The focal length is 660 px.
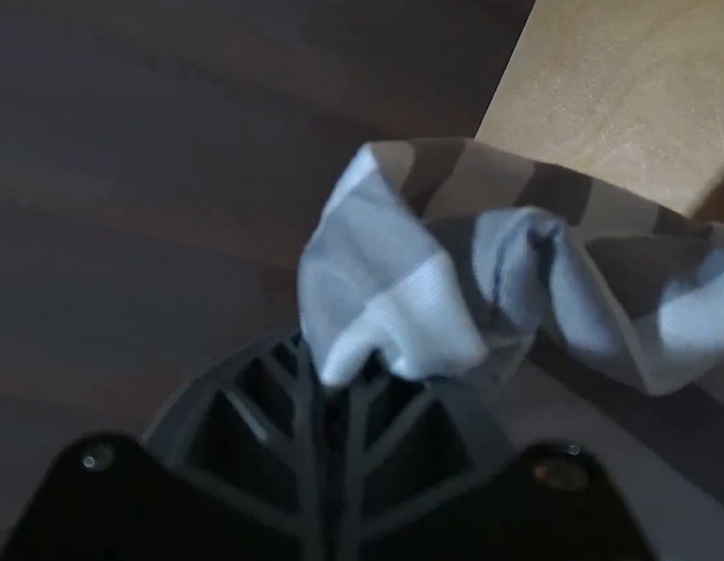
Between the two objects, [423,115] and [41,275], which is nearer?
[41,275]

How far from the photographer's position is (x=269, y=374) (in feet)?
0.35

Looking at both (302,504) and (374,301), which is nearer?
(302,504)

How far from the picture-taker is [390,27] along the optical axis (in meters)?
0.77

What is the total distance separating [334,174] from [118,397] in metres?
0.41

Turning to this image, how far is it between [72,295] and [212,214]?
0.19 m

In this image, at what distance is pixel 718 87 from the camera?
0.18m

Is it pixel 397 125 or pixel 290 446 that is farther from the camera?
pixel 397 125

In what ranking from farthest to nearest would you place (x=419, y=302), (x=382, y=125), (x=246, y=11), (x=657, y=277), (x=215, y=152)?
(x=382, y=125)
(x=215, y=152)
(x=246, y=11)
(x=657, y=277)
(x=419, y=302)

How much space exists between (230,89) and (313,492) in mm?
695

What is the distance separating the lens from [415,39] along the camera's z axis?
792 millimetres

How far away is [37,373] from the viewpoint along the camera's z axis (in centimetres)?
79.6

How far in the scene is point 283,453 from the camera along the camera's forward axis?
89mm

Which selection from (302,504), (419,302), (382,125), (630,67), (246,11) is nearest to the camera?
(302,504)

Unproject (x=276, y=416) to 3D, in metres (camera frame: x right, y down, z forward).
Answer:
(-0.013, 0.021, 0.105)

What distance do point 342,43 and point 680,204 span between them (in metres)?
0.63

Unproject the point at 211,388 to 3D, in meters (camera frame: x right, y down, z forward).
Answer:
(-0.022, 0.016, 0.099)

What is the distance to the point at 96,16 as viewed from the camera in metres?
0.61

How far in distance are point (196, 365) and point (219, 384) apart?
2.709 ft

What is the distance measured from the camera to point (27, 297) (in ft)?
2.43

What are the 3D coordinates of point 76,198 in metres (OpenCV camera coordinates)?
(-0.320, -0.085, 0.707)

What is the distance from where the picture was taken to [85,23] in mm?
613

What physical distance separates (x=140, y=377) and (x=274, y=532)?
84.6cm
